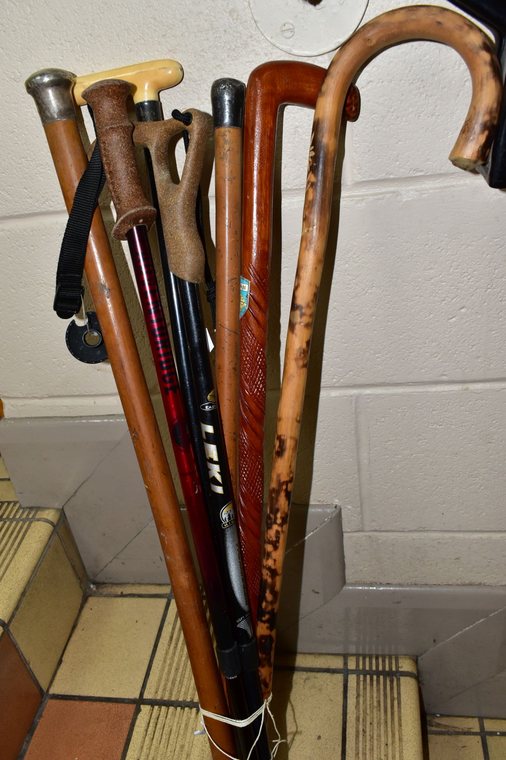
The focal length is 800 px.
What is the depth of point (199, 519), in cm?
80.6
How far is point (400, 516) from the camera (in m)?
0.965
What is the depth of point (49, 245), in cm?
86.3
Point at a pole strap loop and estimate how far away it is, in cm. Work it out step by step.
Position in the image: (77, 239)
Endpoints: (60, 318), (90, 109)
Size in the image = √((90 - 60)² + (318 - 109)²) = 211 px
Real size ≈ 19.6 cm
Depth = focal length × real size / size in the image = 800 × 19.6 / 211 = 74.3 cm
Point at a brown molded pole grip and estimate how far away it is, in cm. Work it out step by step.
Position in the image: (181, 192)
Endpoints: (170, 119), (188, 280)
Size in the image = √((188 - 170)² + (280 - 119)²) = 162 px
Real size ≈ 14.8 cm
Depth = focal length × real size / size in the image = 800 × 14.8 / 162 = 73.1 cm
